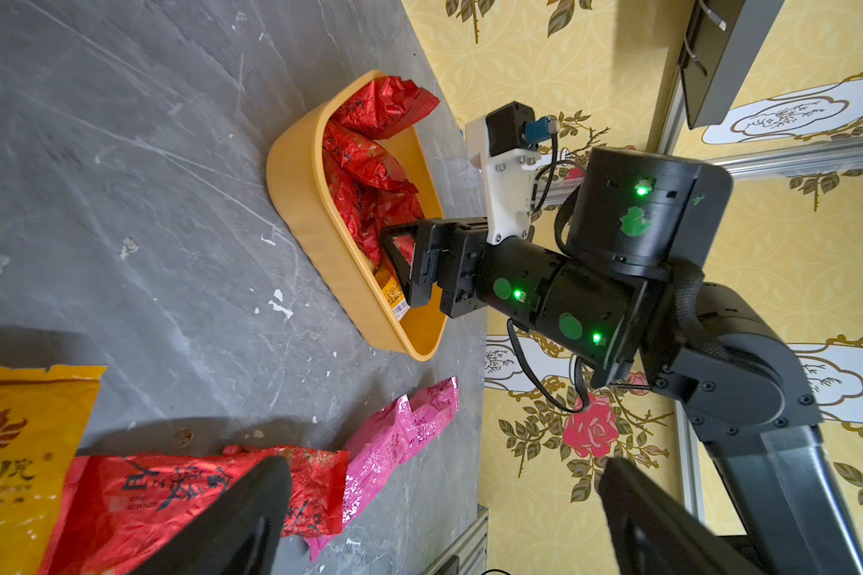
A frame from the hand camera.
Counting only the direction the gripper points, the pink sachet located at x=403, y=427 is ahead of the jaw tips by one hundred eighty-eight millimetres.
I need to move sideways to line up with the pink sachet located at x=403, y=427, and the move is thirty-eight millimetres left.
